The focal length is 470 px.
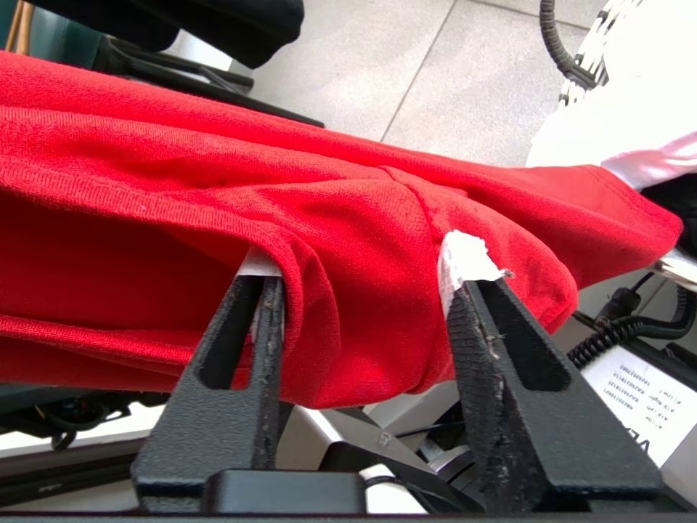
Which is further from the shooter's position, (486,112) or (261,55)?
(486,112)

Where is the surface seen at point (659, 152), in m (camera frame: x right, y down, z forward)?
(0.266, -0.093, 0.411)

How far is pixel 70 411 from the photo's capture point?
0.414 metres

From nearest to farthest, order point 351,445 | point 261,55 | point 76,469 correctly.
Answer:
point 351,445 → point 261,55 → point 76,469

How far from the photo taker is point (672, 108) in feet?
1.312

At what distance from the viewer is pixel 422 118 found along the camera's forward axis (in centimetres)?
99.4

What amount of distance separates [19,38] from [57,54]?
0.147 meters

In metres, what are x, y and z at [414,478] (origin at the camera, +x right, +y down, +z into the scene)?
(0.054, 0.178, 0.387)

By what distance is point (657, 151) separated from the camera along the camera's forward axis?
0.411 metres

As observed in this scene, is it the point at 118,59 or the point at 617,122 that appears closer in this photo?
the point at 617,122

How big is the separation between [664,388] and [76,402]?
55.3cm

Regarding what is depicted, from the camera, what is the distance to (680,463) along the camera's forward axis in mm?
445

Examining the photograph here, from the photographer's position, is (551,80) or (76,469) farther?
(76,469)

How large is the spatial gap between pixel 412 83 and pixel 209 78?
559 mm

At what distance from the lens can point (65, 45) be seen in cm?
75.5

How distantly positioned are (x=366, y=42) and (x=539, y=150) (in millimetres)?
794

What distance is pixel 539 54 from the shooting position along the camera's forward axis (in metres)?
0.832

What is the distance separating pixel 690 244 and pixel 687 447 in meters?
0.187

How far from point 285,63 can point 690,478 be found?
1282 millimetres

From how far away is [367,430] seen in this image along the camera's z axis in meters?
0.419

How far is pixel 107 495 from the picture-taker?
1117 mm

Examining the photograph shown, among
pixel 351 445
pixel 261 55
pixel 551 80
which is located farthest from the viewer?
pixel 551 80

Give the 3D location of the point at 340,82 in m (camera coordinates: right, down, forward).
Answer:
(-0.021, -0.450, 1.177)
